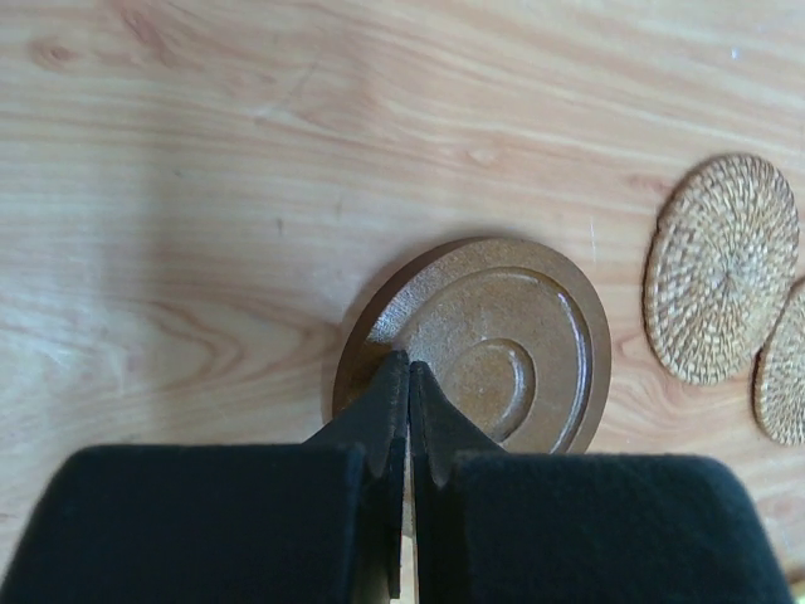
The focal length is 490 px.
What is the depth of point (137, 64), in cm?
11.4
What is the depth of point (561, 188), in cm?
17.8
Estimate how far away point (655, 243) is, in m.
0.204
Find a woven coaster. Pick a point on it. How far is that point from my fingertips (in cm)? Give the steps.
Where the fingertips would meet: at (407, 367), depth ≈ 14.9 cm
Woven coaster: at (722, 258), depth ≈ 22.3 cm
Ahead = object depth − fingertip depth = 22.3 − 14.9 = 7.4 cm
Right of the fingertips ≈ 14.4 cm
Down from the fingertips ≈ -4.1 cm
Distance = √(ahead² + right² + down²) = √(7.4² + 14.4² + (-4.1)²) = 16.7 cm
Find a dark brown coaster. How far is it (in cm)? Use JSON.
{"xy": [505, 317], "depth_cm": 16.6}
